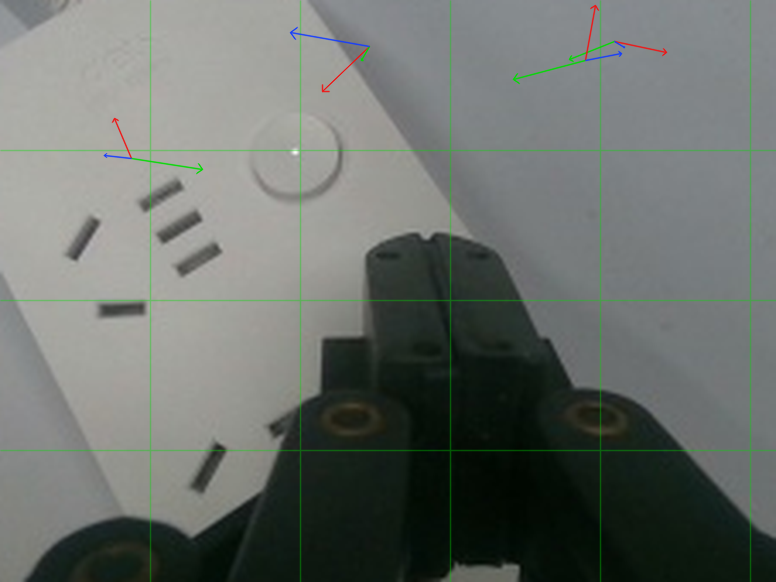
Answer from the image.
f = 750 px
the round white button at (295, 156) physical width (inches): 0.6
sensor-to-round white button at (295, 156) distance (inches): 4.7
